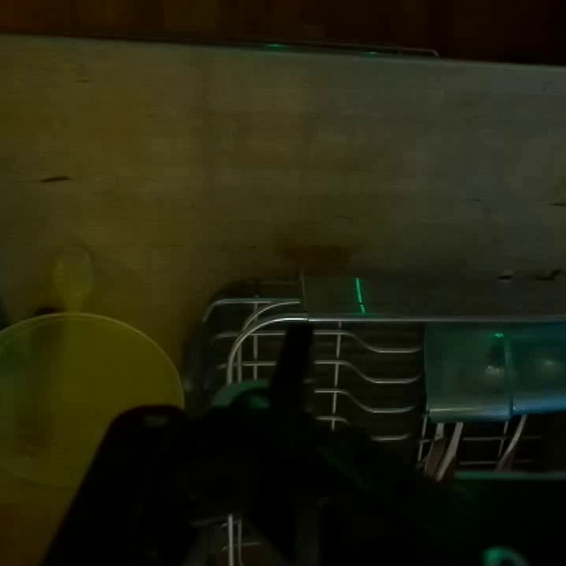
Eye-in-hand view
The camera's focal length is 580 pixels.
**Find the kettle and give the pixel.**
I'd need a view that shows the kettle, and this one doesn't.

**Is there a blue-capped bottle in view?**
no

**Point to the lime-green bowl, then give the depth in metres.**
x=67, y=396, 0.54 m

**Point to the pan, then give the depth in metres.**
I can't find the pan in this picture.

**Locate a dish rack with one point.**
x=464, y=300

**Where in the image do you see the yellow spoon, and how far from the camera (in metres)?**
x=73, y=275, 0.49 m

